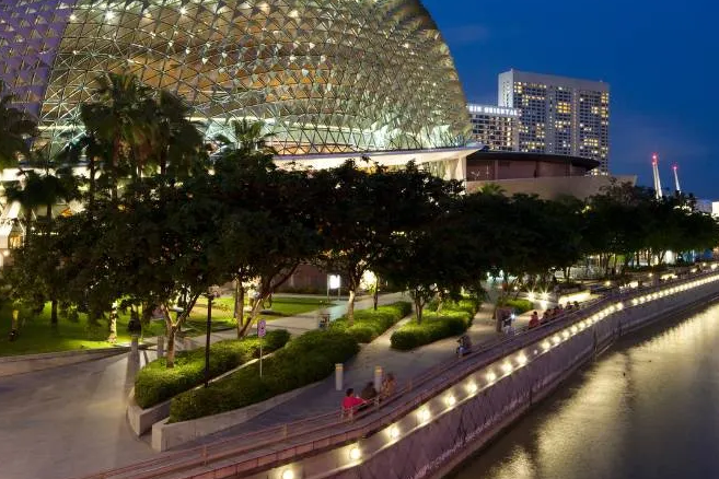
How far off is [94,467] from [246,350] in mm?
10134

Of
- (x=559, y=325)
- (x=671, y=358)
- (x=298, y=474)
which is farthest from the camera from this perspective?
(x=671, y=358)

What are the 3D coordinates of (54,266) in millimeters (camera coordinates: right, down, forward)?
(-10210, 886, 25705)

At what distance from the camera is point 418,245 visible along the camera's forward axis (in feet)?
99.4

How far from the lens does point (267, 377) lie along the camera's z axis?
75.5ft

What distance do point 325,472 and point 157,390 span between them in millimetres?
7432

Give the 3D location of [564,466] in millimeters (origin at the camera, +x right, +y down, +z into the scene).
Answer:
(6387, 7073, 23359)

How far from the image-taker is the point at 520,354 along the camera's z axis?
95.2ft

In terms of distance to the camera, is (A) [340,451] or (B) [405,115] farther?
(B) [405,115]

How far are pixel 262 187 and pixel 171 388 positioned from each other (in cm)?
788

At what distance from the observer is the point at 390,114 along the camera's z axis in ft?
230

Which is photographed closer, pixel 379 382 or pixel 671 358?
pixel 379 382

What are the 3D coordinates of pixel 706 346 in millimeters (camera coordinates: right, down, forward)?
(22581, 6944, 48148)

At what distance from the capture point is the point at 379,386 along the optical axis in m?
22.4

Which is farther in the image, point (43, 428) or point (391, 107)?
point (391, 107)

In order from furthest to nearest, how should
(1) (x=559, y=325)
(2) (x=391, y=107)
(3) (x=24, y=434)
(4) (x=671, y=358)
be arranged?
(2) (x=391, y=107) > (4) (x=671, y=358) > (1) (x=559, y=325) > (3) (x=24, y=434)

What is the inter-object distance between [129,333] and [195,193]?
1521cm

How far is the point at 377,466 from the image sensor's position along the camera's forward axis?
18358 millimetres

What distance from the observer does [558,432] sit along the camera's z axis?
27153 mm

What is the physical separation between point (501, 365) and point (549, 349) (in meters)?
6.75

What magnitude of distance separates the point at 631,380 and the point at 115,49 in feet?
150

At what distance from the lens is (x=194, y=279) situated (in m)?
23.5

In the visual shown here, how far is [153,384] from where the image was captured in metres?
22.3
